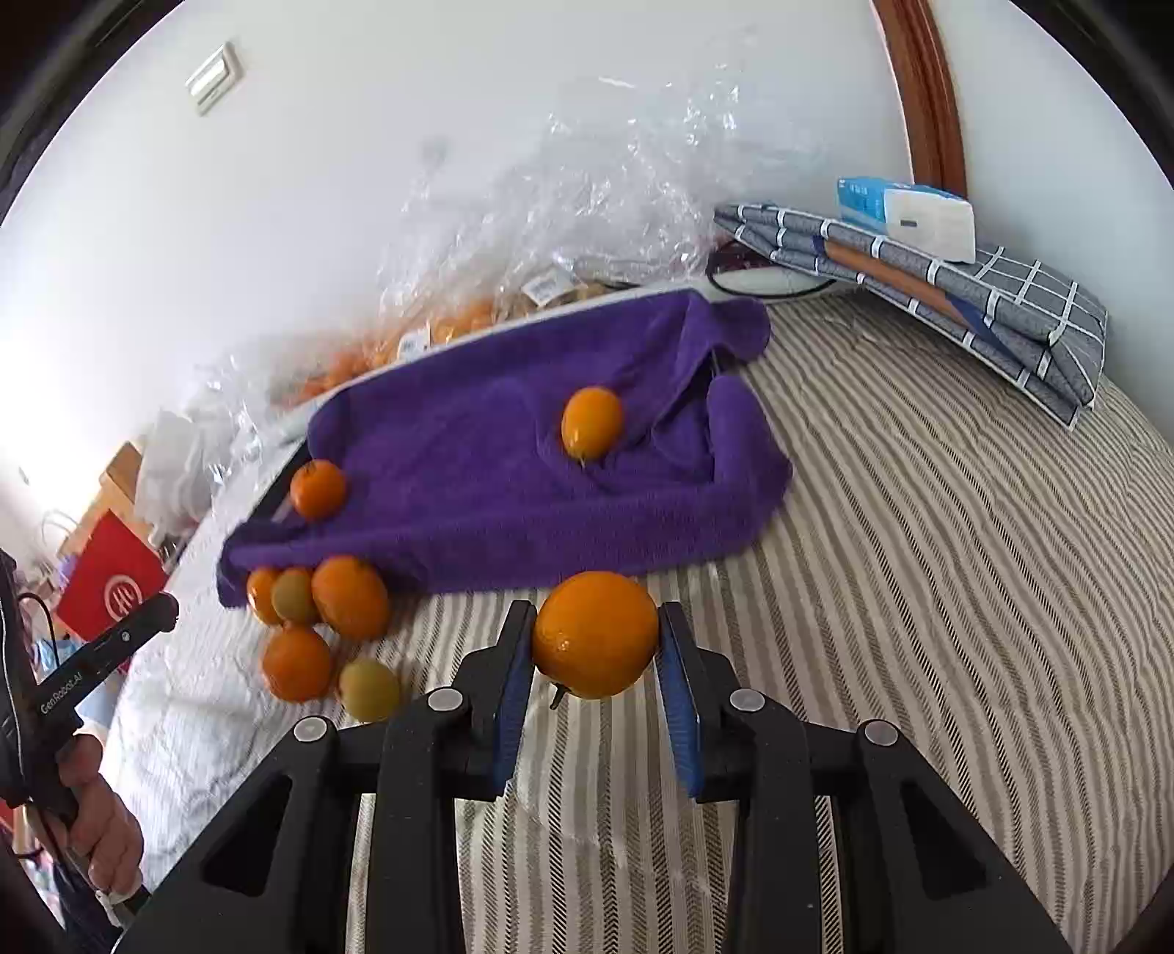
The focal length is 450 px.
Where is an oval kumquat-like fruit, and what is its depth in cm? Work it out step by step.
Position in the image: (591, 424)
Endpoints: (571, 457), (610, 390)
Size in pixels = √((610 - 571)² + (457 - 390)²) = 78 px
Real size ≈ 4.0 cm
Depth = focal length × real size / size in pixels = 450 × 4.0 / 78 = 23.1 cm
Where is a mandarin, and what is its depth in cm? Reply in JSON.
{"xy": [318, 490], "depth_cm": 26.5}
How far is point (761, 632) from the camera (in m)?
0.15
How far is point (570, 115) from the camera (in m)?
0.27
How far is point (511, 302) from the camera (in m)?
0.40
